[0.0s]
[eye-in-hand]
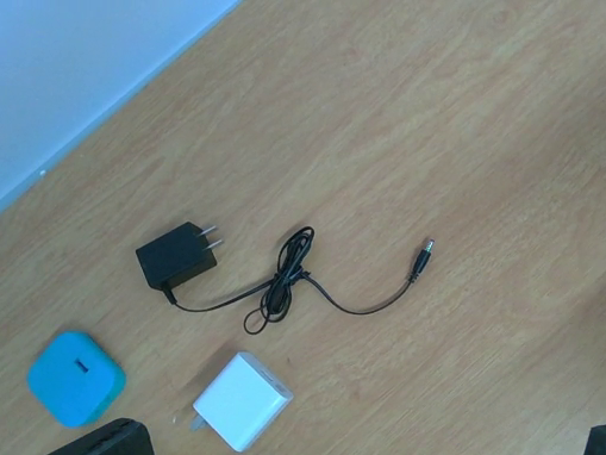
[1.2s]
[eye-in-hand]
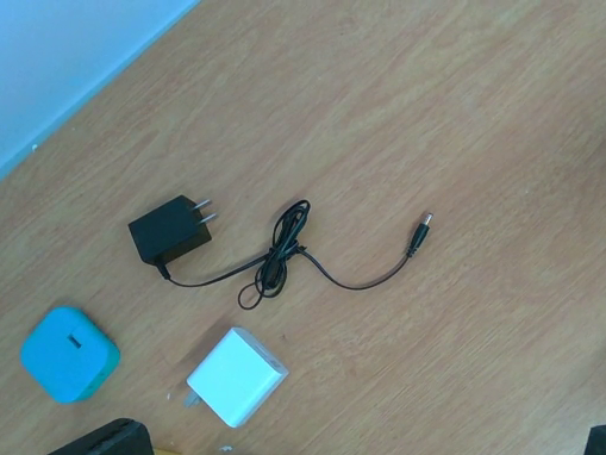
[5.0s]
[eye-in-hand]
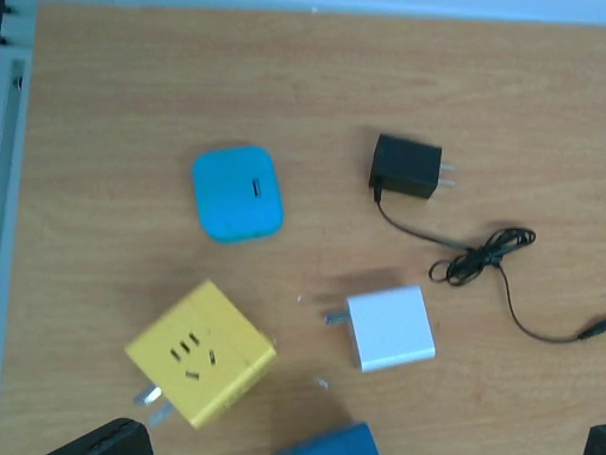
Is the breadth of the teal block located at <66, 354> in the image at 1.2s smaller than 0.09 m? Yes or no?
Yes
